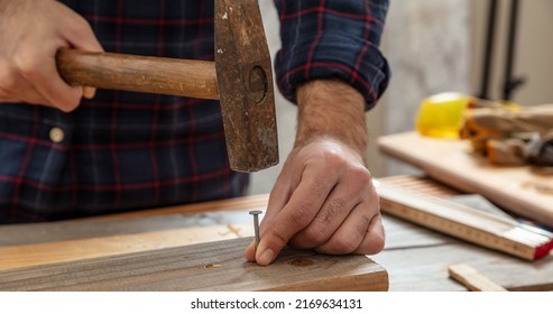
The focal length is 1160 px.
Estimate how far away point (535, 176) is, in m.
1.359
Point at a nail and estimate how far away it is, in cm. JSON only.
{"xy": [256, 224], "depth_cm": 95.7}
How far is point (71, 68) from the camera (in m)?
1.066
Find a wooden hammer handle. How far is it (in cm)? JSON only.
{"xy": [138, 73], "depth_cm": 99.5}
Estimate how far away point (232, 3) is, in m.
0.893
